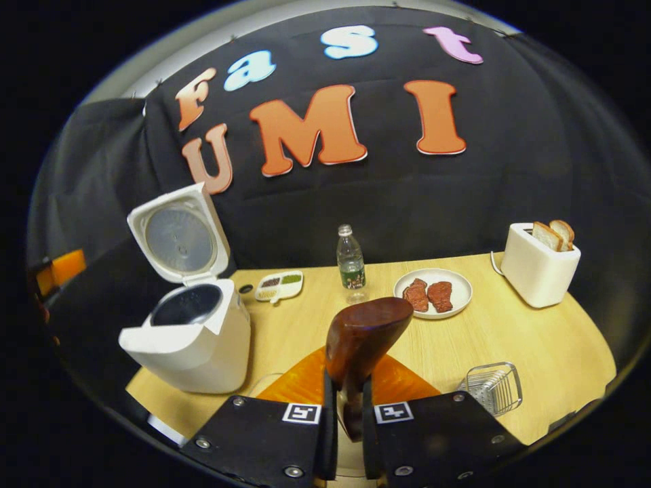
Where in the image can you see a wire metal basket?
(493,388)

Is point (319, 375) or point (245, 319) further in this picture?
point (245, 319)

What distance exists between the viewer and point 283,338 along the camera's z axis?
43.8cm

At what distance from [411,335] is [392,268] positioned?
30.8 cm

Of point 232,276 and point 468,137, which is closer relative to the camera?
point 468,137

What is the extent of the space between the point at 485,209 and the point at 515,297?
33.1 cm

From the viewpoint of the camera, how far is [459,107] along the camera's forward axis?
424 millimetres

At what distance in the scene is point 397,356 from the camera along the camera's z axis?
12.81 inches

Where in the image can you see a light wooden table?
(519,339)

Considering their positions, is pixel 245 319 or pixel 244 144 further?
pixel 244 144

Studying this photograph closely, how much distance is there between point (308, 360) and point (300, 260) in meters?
0.707

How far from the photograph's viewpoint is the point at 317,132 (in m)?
0.573

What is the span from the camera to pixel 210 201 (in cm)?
39.2

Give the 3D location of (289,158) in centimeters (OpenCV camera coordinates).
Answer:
(-11.7, -30.4, 63.6)

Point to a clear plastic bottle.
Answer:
[350,264]

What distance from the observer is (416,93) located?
0.440 meters

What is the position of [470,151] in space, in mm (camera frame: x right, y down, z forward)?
(414, -314, 479)

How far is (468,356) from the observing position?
0.268 meters

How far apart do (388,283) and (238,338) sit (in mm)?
409

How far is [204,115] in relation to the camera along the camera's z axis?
610mm
